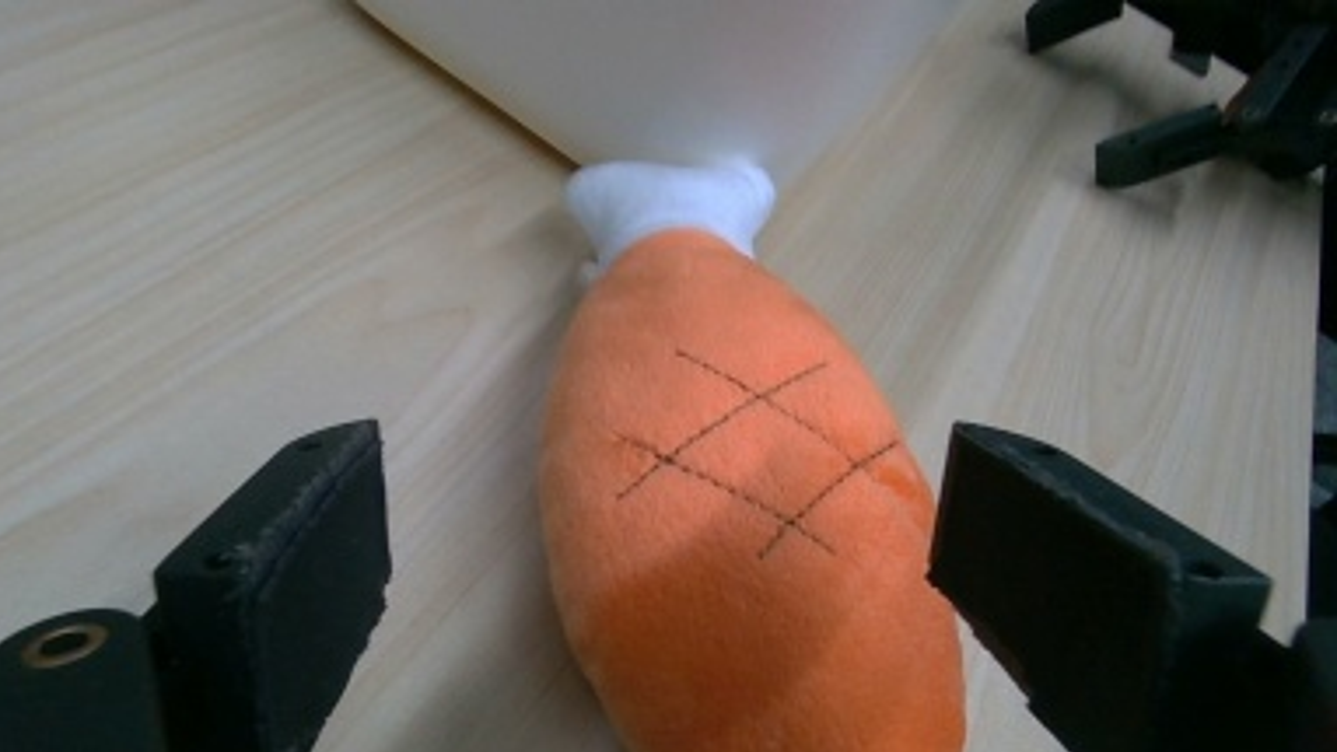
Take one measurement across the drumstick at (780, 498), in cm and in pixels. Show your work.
True span ≈ 7.1 cm
Edge pixels: (547, 543), (922, 472)
Span in pixels = √((922 − 547)² + (543 − 472)²) = 382 px
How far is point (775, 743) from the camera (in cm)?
12.1
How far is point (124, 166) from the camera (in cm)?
19.1
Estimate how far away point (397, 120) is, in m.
0.226
